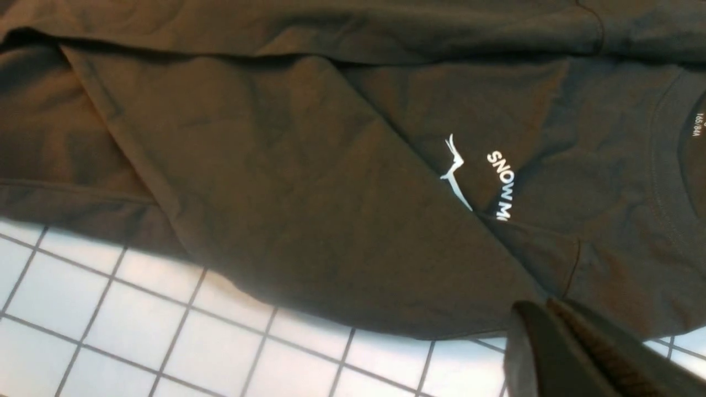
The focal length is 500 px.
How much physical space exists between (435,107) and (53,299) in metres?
0.267

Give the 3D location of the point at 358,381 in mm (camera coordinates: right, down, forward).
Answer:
(-3, 105, 301)

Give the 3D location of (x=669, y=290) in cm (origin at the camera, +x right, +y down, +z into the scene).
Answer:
(19.9, 5.4, 32.8)

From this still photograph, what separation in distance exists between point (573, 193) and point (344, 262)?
0.528ft

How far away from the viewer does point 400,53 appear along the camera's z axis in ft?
1.132

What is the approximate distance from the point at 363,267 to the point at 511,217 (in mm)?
104

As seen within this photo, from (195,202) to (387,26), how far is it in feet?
0.577

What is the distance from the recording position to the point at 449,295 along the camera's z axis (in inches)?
12.31

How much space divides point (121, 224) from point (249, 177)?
0.081 meters

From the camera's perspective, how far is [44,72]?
1.067 ft

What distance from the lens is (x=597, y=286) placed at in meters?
0.327

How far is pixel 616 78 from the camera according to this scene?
1.173 ft

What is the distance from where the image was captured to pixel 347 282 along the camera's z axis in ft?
1.010

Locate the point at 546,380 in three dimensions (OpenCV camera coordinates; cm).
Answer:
(3.0, 2.8, 8.2)

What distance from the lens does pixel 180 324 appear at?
301mm

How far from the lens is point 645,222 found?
0.337 meters

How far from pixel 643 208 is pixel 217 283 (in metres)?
0.284

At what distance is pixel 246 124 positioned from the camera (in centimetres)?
32.7
